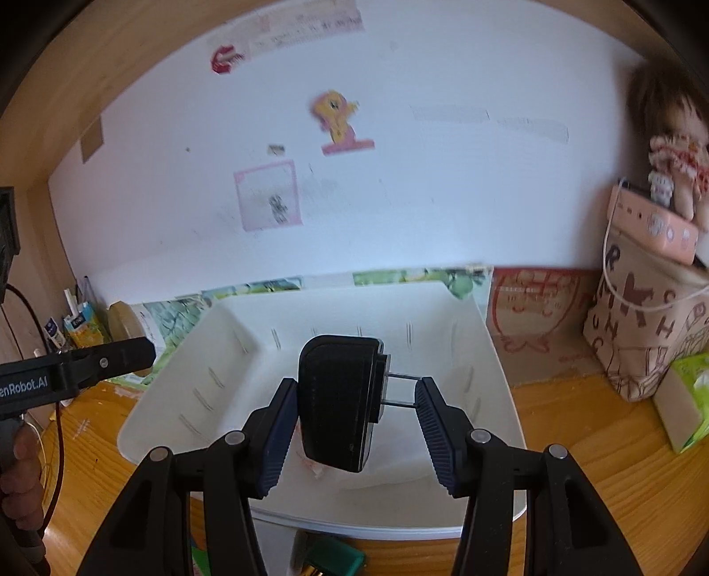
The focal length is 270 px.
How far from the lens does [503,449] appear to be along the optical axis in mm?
64

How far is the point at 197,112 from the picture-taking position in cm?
20.5

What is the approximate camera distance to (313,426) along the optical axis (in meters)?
0.112

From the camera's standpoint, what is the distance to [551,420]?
0.213 m

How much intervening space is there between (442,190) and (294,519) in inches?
11.45

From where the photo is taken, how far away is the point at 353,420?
0.109 metres

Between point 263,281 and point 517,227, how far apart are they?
30.1 cm

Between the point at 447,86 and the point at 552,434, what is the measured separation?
1.146ft

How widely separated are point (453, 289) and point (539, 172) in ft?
0.553

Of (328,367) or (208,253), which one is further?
(208,253)

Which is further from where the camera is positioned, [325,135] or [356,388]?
[325,135]

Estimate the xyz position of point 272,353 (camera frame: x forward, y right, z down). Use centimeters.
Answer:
(36.5, -12.0, 5.6)

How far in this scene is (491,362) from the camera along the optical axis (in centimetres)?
19.2

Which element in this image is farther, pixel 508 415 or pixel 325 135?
pixel 325 135

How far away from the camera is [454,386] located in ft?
0.900

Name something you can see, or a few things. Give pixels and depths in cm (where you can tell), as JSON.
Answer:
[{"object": "tissue pack", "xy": [687, 399]}, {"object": "wooden desk", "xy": [576, 443], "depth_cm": 18.1}, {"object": "black plug adapter", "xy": [337, 399], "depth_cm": 11.0}, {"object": "bin", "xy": [443, 310], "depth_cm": 30.6}, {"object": "metal prongs", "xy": [399, 404]}, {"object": "case", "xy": [124, 324], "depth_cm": 12.2}]

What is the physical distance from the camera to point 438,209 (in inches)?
10.00

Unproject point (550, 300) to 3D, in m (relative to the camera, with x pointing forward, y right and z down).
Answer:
(0.291, 0.247, -0.017)
